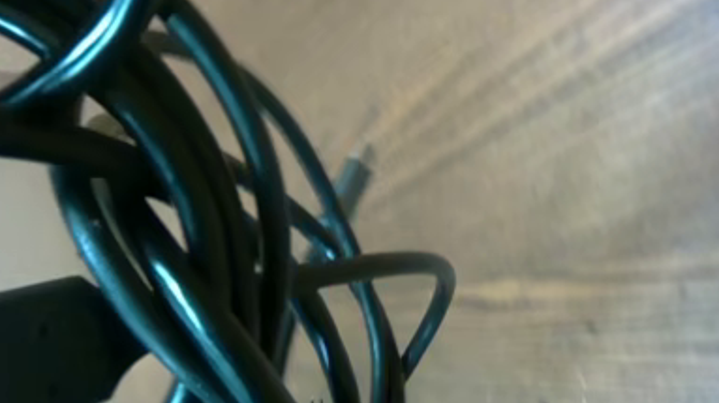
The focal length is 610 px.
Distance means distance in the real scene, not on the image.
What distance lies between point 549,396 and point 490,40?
183mm

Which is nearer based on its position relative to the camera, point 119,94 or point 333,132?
point 119,94

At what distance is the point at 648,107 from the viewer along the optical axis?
0.258 meters

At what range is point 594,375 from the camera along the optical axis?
11.16 inches

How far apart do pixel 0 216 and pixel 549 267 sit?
80.0cm

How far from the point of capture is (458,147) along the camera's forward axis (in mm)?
336

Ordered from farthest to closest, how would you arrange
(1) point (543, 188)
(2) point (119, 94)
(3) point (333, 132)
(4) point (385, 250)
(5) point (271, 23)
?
(5) point (271, 23), (3) point (333, 132), (4) point (385, 250), (1) point (543, 188), (2) point (119, 94)

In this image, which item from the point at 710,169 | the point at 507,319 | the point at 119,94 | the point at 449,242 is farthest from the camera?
the point at 449,242

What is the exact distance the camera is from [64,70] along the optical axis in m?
0.079

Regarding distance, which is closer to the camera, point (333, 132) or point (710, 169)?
point (710, 169)

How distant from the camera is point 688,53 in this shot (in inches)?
9.63

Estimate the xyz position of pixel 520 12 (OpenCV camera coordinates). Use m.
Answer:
(0.079, -0.092, 0.301)

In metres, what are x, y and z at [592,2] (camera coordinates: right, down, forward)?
(0.103, -0.088, 0.274)

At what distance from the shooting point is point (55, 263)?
0.864m

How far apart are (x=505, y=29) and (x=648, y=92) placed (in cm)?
8.1

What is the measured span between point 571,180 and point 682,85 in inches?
2.45

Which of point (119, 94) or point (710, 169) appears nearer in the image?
point (119, 94)

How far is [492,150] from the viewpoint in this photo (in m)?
0.319

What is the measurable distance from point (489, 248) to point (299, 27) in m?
0.219

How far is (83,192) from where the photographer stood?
0.085 meters

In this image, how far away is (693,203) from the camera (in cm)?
24.6

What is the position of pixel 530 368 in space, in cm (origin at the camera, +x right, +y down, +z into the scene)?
(8.8, 8.6, 31.0)

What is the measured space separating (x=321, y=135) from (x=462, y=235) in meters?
0.138
